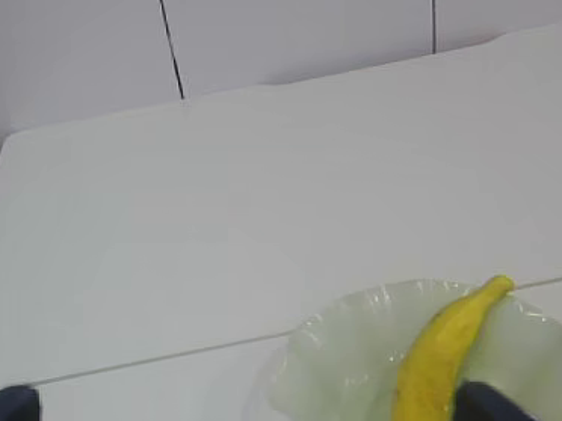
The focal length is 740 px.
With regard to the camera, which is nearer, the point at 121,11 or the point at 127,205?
the point at 127,205

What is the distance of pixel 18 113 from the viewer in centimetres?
114.0

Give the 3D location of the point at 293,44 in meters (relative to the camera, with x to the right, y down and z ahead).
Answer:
(0.019, -0.253, 1.153)

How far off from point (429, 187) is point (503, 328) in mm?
293

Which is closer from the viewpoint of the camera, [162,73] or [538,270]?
[538,270]

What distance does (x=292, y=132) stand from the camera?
3.339 ft

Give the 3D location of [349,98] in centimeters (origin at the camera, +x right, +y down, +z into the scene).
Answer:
(9.8, -16.0, 108.7)

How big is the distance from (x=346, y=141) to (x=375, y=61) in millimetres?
267

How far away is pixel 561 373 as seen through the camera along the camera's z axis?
529 mm

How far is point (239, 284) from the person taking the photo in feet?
2.422

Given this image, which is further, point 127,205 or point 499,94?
point 499,94

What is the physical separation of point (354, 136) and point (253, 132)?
0.144 meters

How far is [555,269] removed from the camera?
27.46 inches

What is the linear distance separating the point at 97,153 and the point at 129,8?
0.712ft

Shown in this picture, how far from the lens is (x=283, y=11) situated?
1120 mm

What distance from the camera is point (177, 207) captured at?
886 millimetres

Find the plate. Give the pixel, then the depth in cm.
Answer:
(342, 387), 58.4 cm

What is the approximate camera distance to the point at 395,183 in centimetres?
86.6
